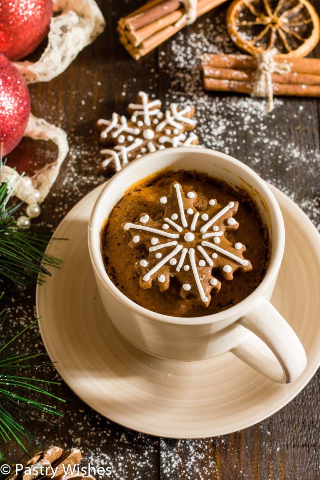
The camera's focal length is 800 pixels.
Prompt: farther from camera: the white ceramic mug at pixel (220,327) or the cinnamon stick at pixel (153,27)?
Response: cinnamon stick

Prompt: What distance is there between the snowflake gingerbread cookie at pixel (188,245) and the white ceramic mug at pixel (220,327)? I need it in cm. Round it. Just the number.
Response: 4

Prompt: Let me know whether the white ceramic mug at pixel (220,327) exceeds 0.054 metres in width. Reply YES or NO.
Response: YES

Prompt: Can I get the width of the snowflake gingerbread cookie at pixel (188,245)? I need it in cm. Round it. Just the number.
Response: 6

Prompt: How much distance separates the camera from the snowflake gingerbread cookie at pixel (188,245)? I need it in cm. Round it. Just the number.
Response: 36

